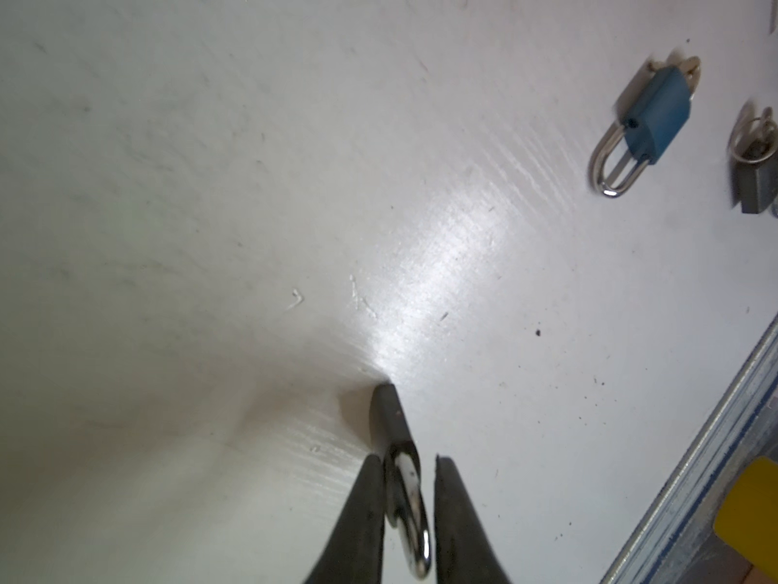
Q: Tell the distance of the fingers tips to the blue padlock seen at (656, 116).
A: 15.5 cm
